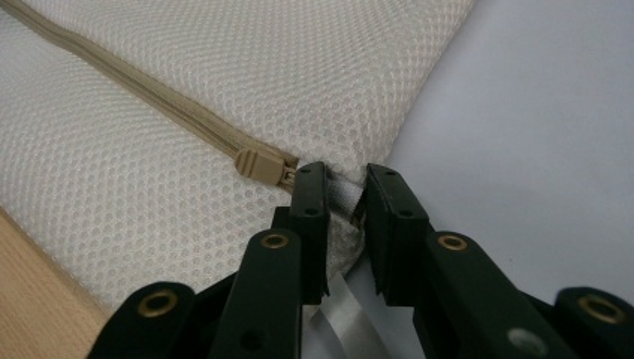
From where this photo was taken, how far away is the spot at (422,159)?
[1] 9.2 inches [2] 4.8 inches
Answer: [2] 4.8 inches
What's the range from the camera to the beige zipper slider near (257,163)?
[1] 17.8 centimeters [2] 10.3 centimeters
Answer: [2] 10.3 centimeters
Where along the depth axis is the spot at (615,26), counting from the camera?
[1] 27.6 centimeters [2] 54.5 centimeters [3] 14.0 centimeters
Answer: [3] 14.0 centimeters
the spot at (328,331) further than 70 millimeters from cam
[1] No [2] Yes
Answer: [2] Yes
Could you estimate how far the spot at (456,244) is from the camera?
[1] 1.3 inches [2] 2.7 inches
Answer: [2] 2.7 inches
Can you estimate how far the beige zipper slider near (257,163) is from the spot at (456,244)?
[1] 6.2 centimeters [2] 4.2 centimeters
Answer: [1] 6.2 centimeters
